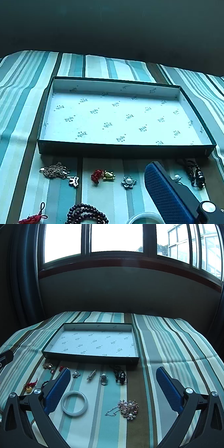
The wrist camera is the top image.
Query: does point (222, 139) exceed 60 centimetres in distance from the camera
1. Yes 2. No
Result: 2.
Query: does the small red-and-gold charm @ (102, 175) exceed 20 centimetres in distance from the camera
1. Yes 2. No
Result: 1.
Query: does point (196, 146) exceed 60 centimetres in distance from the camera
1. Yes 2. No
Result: 2.
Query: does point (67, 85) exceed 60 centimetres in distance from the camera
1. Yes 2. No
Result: 2.
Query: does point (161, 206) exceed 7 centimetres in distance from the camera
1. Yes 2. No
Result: 1.
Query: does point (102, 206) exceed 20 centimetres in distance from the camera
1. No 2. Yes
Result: 2.
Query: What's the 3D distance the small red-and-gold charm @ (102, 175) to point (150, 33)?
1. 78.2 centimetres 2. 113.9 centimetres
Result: 1.
